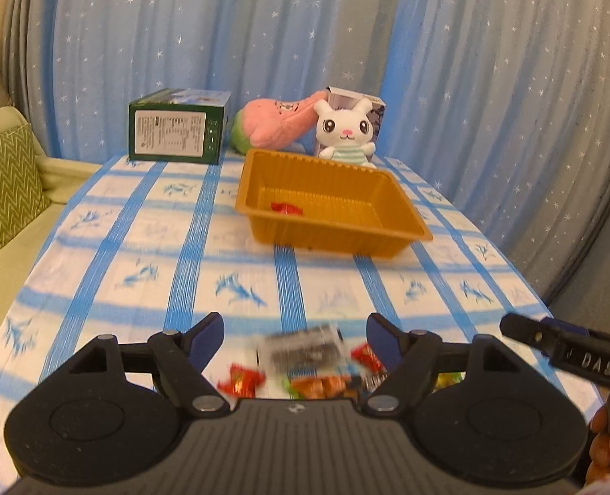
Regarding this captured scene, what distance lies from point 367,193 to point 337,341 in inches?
13.71

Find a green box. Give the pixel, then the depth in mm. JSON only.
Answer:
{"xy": [178, 126], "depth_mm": 525}

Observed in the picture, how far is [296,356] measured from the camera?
0.255 metres

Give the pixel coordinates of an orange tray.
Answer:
(400, 232)

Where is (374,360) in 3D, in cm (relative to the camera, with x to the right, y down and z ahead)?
(6.8, 11.0, 27.2)

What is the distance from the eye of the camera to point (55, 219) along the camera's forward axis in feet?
2.699

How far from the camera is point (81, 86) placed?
2.627 ft

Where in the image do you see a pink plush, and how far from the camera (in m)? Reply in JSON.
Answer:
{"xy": [274, 122], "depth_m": 0.618}

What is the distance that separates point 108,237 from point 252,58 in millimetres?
703

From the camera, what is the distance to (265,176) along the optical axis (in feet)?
1.710

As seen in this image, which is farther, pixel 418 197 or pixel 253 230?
pixel 418 197

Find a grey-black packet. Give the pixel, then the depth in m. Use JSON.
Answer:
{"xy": [304, 349], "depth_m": 0.261}

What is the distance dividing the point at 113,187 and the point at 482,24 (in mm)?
1092

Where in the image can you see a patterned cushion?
(8, 184)

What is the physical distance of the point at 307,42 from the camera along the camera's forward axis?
0.757 metres

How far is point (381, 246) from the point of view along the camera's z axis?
41.5cm

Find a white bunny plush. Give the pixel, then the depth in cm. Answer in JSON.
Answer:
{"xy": [346, 130], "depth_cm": 58.3}

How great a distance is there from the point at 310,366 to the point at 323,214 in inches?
11.77

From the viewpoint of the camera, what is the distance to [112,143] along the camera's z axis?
3.101 feet

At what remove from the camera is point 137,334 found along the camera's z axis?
25.0 centimetres

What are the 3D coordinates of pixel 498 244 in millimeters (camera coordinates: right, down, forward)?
(819, -9, 1073)

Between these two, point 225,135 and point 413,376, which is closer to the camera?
point 413,376

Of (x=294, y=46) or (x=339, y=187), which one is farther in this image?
(x=294, y=46)
